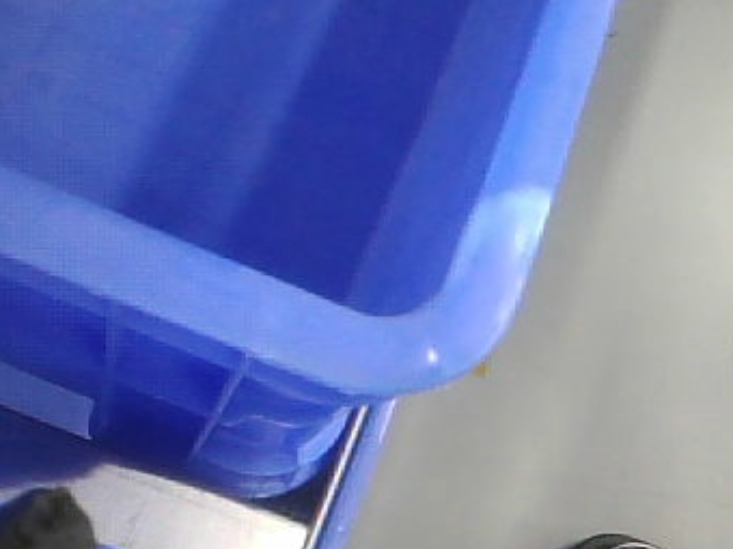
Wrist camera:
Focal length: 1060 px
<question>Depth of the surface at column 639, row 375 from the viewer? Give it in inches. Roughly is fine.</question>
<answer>~45 inches</answer>
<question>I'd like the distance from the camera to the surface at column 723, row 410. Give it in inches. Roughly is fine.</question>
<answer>~45 inches</answer>
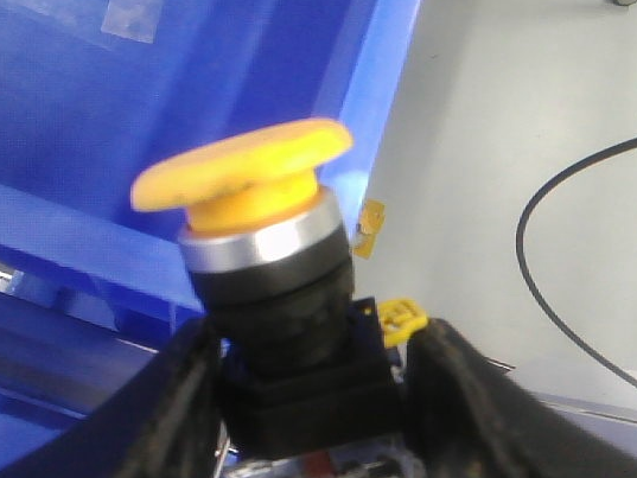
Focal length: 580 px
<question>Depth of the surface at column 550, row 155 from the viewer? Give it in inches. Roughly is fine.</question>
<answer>~48 inches</answer>
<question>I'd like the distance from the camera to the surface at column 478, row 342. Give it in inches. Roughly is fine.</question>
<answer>~43 inches</answer>
